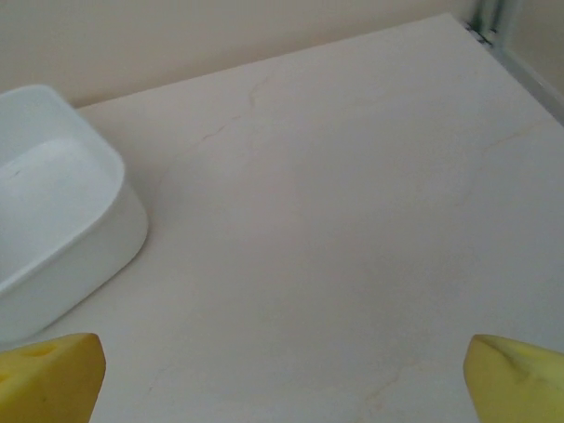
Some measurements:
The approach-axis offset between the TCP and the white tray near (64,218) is 9 inches.
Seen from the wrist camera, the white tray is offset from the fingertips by 8 inches to the left.
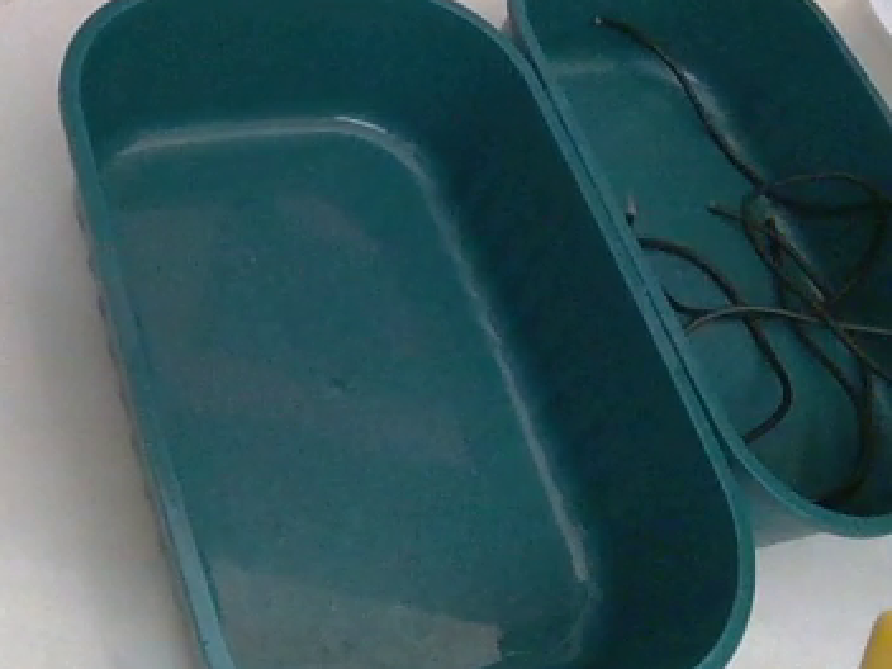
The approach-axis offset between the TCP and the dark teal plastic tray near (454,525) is 7 inches.
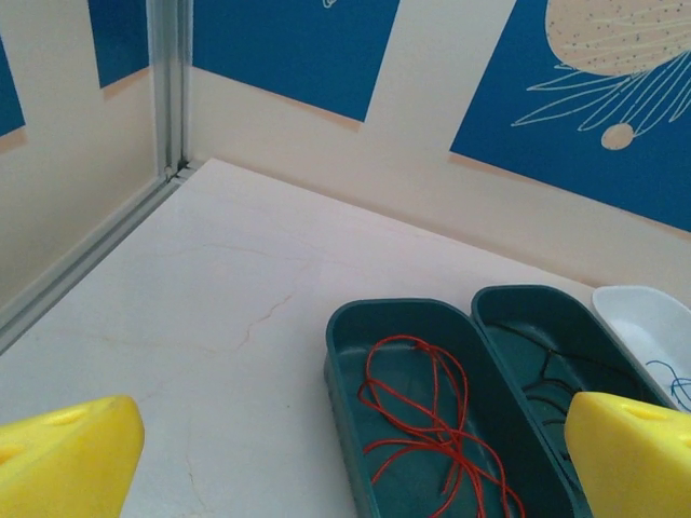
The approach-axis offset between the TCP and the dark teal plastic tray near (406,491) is 6 inches.
